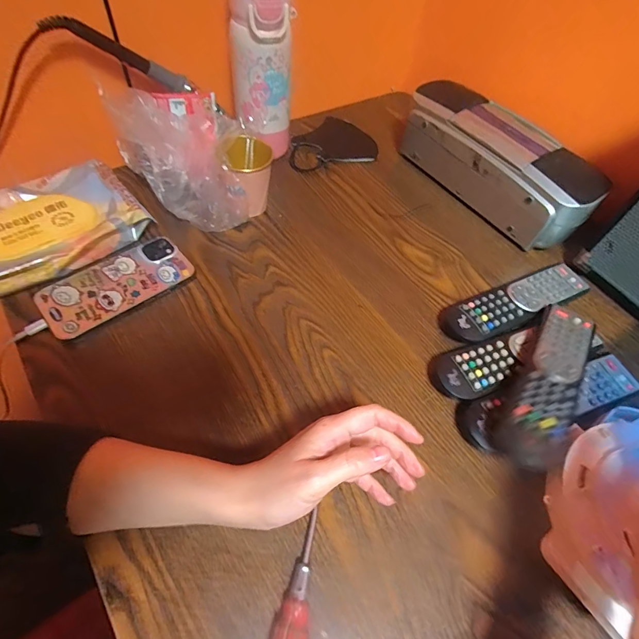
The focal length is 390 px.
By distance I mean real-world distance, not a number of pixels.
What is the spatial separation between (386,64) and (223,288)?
20.32 inches

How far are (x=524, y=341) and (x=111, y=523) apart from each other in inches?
15.62

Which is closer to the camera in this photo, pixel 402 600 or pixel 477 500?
pixel 402 600

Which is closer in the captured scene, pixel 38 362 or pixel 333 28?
pixel 38 362

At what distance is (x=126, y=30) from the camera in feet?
1.479

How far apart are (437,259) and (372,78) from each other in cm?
39.8

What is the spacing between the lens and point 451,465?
344 mm

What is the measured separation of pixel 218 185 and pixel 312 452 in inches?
13.07

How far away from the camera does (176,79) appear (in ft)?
1.580

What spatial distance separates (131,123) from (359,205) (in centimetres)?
29.3

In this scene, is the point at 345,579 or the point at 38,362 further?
the point at 38,362

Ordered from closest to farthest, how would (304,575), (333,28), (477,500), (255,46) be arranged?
(304,575), (477,500), (255,46), (333,28)

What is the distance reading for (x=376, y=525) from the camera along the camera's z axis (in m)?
0.311

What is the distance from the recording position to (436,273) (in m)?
0.473

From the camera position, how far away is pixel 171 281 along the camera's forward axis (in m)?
0.422

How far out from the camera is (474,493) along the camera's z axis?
332 millimetres

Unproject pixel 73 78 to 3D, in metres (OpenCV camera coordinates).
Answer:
(-0.287, -0.281, 0.453)

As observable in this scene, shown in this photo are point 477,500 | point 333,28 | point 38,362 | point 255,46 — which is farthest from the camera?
point 333,28

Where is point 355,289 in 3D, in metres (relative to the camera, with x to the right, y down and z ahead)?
(0.042, -0.035, 0.454)

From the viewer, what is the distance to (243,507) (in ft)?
0.811

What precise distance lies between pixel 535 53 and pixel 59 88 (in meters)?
0.840

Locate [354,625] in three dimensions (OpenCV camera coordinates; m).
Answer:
(0.024, 0.216, 0.273)

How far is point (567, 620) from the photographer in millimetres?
285
